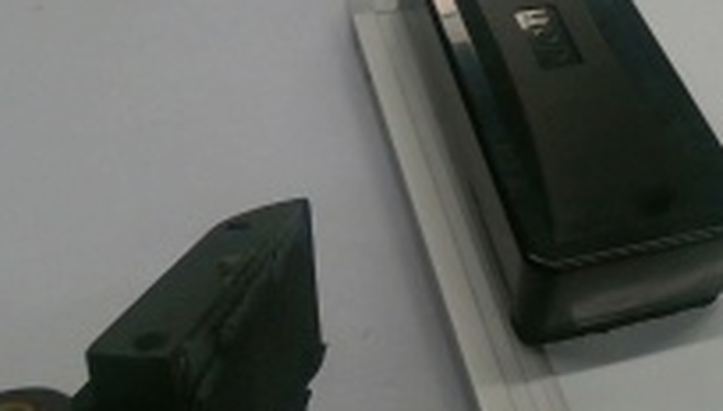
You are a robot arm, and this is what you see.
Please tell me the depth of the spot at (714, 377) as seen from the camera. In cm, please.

About 15.1 cm.

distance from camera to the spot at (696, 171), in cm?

About 14.7 cm.

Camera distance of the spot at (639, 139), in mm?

About 153 mm.

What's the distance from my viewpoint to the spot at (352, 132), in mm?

About 212 mm.

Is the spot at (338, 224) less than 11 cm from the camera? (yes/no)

No.

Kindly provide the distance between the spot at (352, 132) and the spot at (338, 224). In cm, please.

About 3.1 cm.

